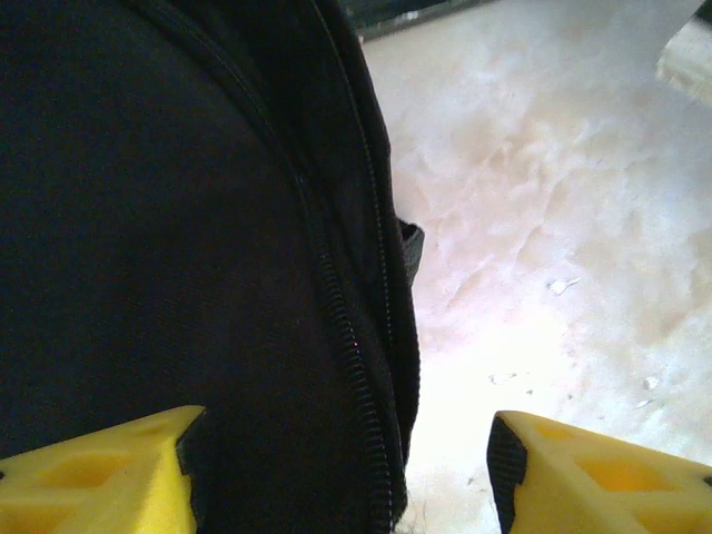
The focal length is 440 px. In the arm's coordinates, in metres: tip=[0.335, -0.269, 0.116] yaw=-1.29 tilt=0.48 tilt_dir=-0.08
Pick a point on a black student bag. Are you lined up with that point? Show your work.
Black student bag: at (204, 247)
Going straight down, the gripper lands at: (310, 346)
Error right in the image ≈ -0.040 m
Error up in the image ≈ 0.042 m
Image right, in the arm's axes = (cos(yaw), sin(yaw)) = (cos(-1.29), sin(-1.29)) = (0.277, -0.961)
Image up, in the arm's axes = (-sin(yaw), cos(yaw)) = (0.961, 0.277)
Move = error right × image right + error up × image up = -0.040 × (0.277, -0.961) + 0.042 × (0.961, 0.277) = (0.029, 0.050) m
Target = tip + move = (0.335, -0.269) + (0.029, 0.050) = (0.364, -0.219) m
Length of the move = √(0.029² + 0.050²) = 0.058 m
Lined up (within 0.02 m)? 0.058 ≥ 0.02, so no
